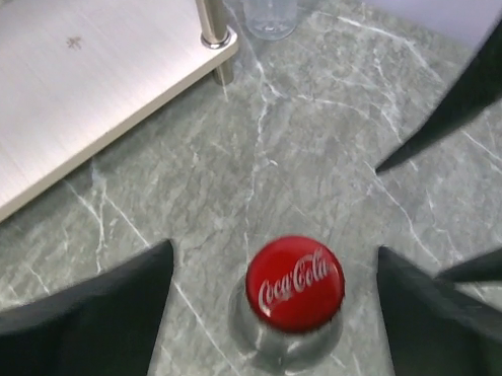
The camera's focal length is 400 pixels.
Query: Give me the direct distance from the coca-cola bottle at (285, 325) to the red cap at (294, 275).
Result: 1.3 cm
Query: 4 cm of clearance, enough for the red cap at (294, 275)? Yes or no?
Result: yes
